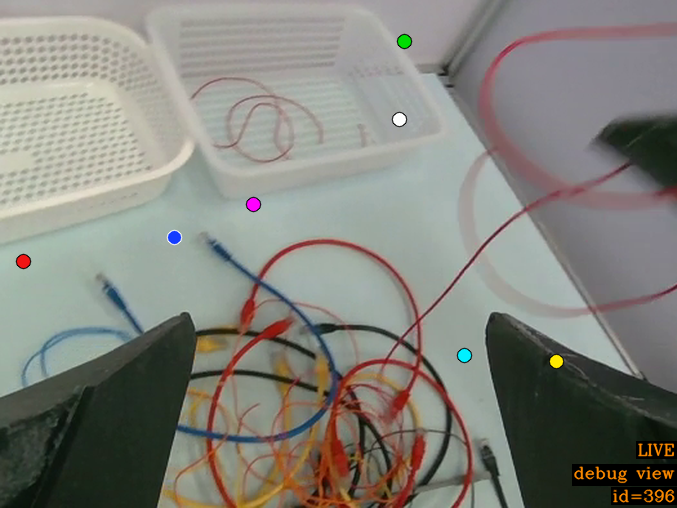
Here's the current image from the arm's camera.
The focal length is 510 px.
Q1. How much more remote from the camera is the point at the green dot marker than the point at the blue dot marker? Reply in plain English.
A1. Roughly 29.8cm farther from the camera.

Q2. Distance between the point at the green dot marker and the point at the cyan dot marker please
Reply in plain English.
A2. Roughly 55.4cm.

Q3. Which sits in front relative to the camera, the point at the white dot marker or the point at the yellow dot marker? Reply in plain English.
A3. The point at the yellow dot marker, I think.

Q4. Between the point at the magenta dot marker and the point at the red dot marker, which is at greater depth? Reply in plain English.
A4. The point at the magenta dot marker sits farther back.

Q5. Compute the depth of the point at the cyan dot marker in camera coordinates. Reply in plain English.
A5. I'd say 64.1cm.

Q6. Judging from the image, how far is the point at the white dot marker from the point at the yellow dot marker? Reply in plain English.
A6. ~68.5cm

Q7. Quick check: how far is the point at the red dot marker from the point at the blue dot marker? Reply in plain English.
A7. They're about 15.1cm apart.

